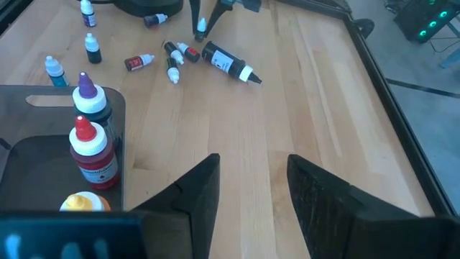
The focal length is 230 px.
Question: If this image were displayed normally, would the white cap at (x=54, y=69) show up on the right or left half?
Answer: left

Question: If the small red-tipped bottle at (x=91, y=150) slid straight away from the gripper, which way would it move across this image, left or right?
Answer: left

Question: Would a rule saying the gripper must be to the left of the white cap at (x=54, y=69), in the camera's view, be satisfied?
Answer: no

